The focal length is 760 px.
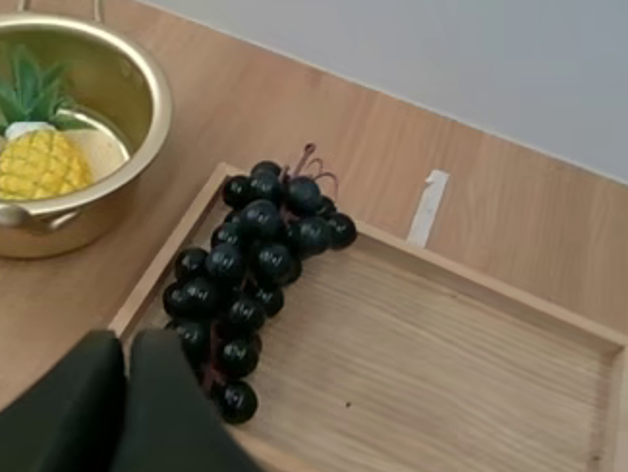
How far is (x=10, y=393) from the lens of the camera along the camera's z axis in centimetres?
38.0

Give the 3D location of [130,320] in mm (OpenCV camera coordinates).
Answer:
(-96, 44, 391)

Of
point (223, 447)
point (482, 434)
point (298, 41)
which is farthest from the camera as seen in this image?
point (298, 41)

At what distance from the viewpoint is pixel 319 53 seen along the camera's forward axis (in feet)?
1.88

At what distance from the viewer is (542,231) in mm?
522

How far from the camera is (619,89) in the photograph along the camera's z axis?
514 mm

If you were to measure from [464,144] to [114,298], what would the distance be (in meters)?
0.28

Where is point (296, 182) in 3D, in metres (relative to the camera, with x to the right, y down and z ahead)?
(-0.010, -0.030, 0.414)

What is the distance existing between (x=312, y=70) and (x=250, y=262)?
23.7cm

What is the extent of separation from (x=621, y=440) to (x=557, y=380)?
0.04 m

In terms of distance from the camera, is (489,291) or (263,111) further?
(263,111)

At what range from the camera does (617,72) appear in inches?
19.93

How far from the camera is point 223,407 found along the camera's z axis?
365mm

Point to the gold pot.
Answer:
(8, 231)

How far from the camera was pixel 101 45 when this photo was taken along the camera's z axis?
45.1 cm

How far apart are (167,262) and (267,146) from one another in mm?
140

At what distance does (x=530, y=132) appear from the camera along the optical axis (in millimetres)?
563

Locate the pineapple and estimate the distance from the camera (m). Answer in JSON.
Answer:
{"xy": [41, 159], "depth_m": 0.402}

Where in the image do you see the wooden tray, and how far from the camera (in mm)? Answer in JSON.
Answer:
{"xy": [443, 395], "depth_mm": 422}

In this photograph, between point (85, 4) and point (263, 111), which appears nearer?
point (263, 111)
